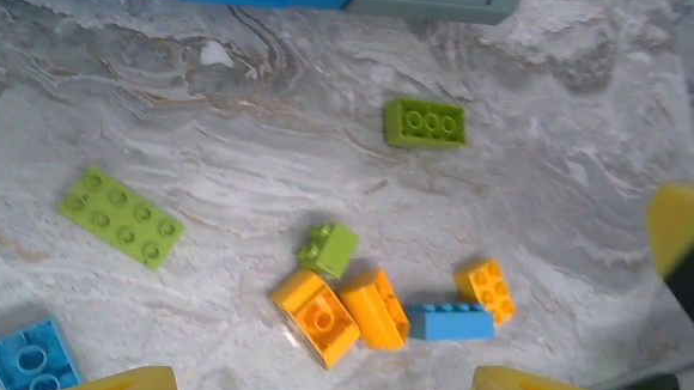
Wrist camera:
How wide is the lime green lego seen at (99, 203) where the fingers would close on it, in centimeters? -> Roughly 3.1 centimeters.
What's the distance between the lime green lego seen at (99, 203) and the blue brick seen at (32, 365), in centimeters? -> Roughly 9.0 centimeters.
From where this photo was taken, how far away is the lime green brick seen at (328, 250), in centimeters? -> Roughly 29.7 centimeters.
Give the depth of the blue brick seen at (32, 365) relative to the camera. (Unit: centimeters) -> Roughly 23.3 centimeters.
